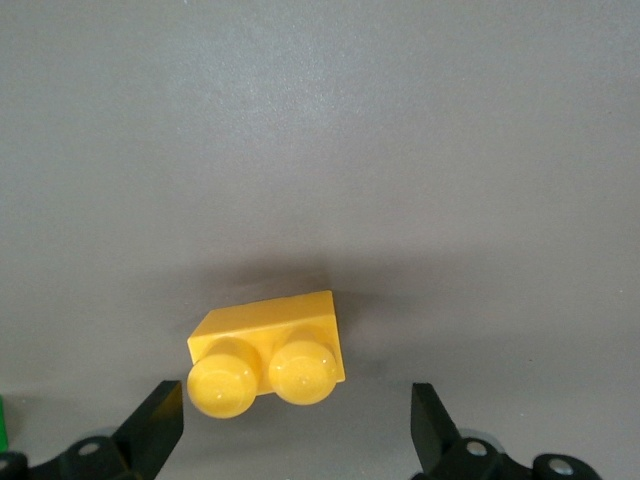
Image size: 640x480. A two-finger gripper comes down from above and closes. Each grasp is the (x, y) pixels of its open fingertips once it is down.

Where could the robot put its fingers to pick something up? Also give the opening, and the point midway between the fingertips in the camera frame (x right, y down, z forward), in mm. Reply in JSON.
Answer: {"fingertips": [[218, 270], [324, 413]], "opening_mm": 83, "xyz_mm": [-22, 45, 174]}

